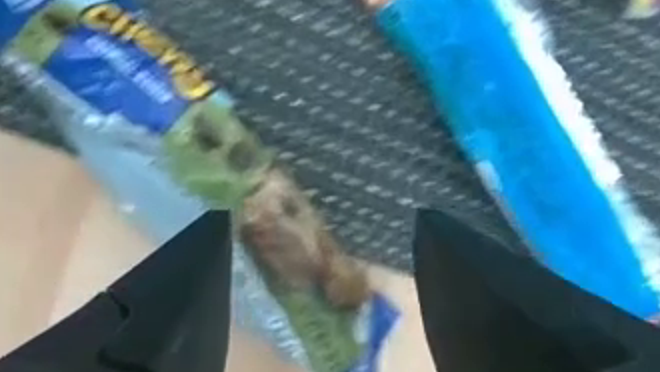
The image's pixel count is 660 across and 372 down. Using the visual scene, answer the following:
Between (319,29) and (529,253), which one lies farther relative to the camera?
(529,253)

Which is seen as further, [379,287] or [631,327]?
[379,287]

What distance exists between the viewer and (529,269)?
0.287 feet

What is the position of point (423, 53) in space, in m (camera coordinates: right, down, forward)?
(0.024, -0.035, 0.172)

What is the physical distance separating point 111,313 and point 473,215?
144 mm

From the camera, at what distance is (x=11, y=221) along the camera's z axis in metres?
0.16

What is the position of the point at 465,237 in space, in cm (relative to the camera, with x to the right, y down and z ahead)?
(1.9, 0.7, 9.8)

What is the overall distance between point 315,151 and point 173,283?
0.11 metres

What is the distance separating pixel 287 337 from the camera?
0.16 metres

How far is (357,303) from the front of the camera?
171mm

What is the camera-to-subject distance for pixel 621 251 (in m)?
0.18

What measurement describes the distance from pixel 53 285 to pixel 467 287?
0.397 feet

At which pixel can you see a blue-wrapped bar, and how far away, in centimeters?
(181, 193), 14.8 centimeters

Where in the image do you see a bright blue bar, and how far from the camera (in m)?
[531,121], 0.171 m

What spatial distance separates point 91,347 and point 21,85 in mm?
115

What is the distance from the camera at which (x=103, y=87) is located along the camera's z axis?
13.5cm

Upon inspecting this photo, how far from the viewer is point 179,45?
0.17 meters

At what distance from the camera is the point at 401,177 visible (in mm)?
189

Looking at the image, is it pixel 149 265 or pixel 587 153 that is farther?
pixel 587 153
